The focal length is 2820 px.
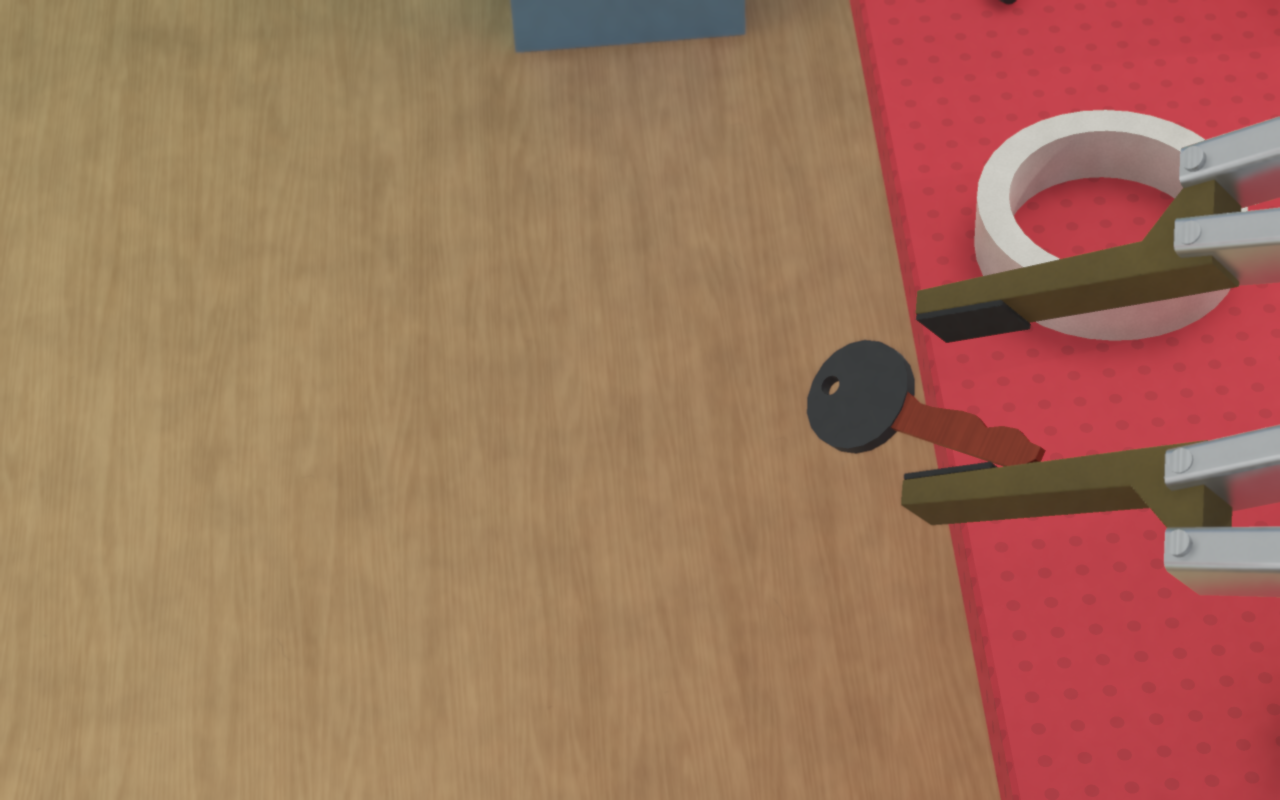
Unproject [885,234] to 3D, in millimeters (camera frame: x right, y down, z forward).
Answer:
(204, -138, 2345)

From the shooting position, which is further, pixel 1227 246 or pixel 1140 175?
pixel 1140 175

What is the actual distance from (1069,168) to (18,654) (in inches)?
47.61

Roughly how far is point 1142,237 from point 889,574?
3.445ft

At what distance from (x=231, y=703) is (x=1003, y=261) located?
1.130 meters

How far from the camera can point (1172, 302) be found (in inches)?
40.16

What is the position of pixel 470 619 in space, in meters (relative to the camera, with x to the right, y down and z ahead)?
(-0.125, 0.162, 2.086)

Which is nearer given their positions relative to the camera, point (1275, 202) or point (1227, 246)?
point (1227, 246)

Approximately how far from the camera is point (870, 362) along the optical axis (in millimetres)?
543

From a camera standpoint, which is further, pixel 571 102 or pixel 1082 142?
pixel 571 102

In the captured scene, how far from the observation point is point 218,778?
6.557 ft

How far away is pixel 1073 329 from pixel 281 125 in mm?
1530

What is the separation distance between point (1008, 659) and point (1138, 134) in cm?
24.0

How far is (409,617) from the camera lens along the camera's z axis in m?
2.090

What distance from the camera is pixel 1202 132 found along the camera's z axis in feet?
3.623

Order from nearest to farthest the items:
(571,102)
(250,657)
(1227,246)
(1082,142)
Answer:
(1227,246)
(1082,142)
(250,657)
(571,102)

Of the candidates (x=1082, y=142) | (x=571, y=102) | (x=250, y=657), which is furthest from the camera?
(x=571, y=102)

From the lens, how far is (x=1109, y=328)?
40.39 inches

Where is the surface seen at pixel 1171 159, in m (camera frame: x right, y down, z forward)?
(0.201, -0.091, 1.069)

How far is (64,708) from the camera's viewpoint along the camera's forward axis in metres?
2.046

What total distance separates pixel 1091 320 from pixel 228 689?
1.152m

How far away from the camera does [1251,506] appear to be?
494 mm

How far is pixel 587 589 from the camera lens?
2.101 m
